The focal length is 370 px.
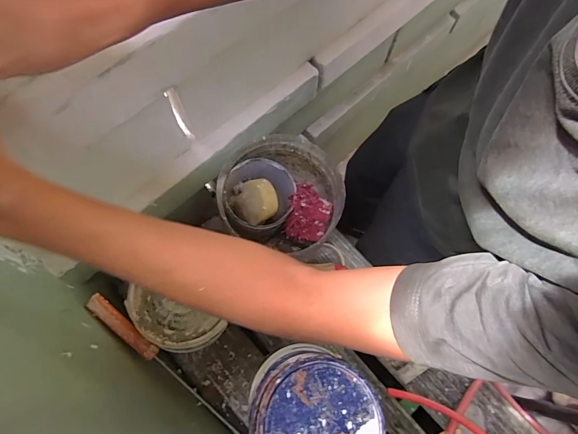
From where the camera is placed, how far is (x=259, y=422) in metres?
0.43

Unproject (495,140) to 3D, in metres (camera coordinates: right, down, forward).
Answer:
(0.151, -0.055, 0.267)

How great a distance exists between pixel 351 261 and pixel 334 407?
46.6cm

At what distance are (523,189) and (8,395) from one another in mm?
449

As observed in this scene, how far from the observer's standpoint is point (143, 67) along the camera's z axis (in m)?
0.43

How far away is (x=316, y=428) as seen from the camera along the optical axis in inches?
17.24

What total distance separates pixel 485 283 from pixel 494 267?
13mm

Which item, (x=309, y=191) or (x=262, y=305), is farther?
(x=309, y=191)

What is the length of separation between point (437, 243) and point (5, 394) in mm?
555

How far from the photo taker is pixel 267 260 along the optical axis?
315mm

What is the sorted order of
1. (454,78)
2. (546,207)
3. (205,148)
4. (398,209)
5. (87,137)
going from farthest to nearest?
(398,209) → (205,148) → (454,78) → (87,137) → (546,207)

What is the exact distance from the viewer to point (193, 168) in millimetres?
663

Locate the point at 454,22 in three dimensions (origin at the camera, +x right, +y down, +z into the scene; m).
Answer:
(0.509, -0.598, 1.128)

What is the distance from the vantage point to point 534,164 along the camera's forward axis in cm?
23.9

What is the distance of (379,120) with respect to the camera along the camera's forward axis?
1344 millimetres

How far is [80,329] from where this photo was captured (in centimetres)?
54.2

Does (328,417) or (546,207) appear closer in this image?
(546,207)

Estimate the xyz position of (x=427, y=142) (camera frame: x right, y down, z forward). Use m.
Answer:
(0.208, -0.112, 0.552)

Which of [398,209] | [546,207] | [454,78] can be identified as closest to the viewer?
[546,207]

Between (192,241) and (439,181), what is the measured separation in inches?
15.22

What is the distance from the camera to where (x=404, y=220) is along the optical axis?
0.69 meters

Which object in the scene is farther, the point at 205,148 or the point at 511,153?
the point at 205,148

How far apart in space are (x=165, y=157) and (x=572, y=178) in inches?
22.76
